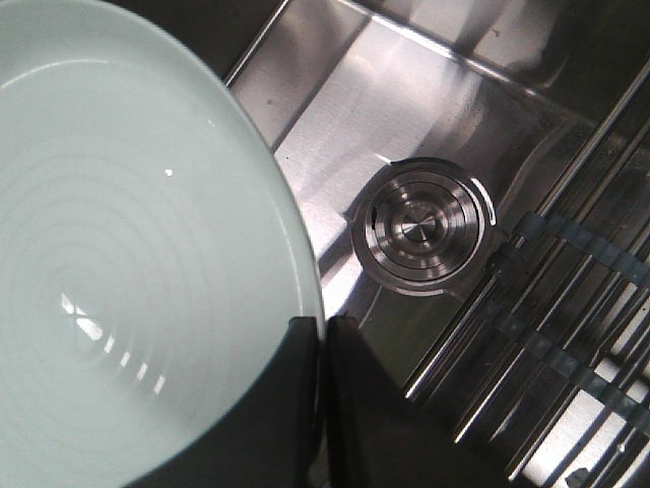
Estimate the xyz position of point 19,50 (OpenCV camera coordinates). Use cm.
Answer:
(-8.9, -5.1, 14.5)

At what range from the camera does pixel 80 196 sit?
0.150 meters

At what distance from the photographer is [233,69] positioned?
0.556 metres

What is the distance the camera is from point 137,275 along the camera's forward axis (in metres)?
0.147

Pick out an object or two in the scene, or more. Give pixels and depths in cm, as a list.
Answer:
- plate (122, 254): 14.8 cm

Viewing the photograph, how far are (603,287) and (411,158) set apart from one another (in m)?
0.240

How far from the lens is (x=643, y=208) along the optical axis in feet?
1.110

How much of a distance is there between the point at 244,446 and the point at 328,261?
0.437m

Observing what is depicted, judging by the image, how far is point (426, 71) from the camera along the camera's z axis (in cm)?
51.3

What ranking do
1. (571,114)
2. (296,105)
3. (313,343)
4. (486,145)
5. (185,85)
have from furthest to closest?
(296,105) → (486,145) → (571,114) → (185,85) → (313,343)

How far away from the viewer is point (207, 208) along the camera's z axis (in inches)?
5.56

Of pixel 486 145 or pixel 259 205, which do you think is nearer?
pixel 259 205

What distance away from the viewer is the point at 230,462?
0.202ft

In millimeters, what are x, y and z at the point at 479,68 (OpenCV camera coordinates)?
(145, -148, 475)

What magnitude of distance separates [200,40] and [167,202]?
1.394 feet

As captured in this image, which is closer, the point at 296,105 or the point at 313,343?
the point at 313,343

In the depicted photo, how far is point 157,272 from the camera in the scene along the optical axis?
0.146 meters

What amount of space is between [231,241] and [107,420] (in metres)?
0.067
